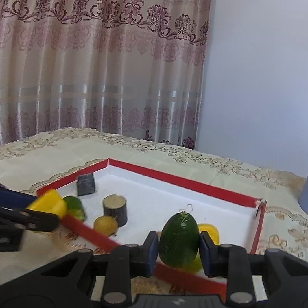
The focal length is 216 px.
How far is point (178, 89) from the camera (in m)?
1.258
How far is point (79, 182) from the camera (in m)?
0.339
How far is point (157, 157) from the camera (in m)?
0.575
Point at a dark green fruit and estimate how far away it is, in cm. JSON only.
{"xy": [179, 244], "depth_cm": 12.8}
